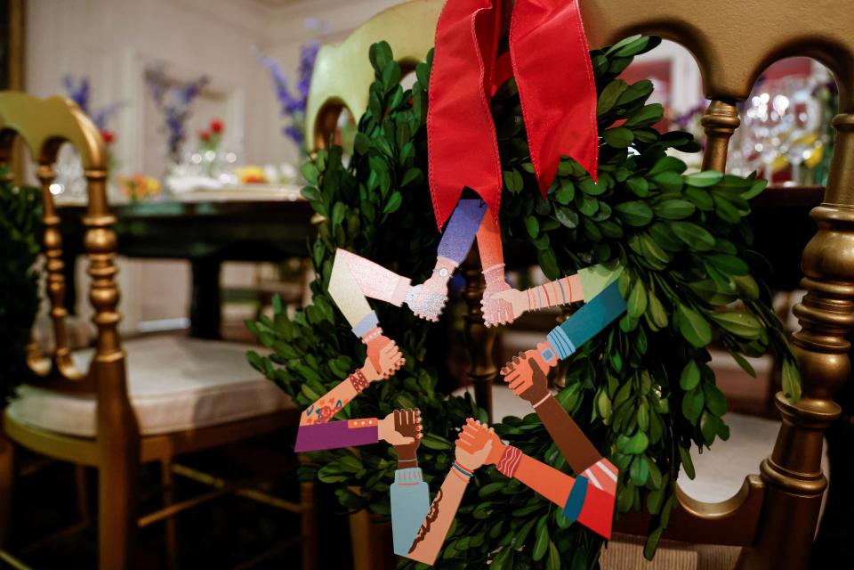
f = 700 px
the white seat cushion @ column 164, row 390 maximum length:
38.0 centimetres
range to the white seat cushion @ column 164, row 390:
94.7 centimetres
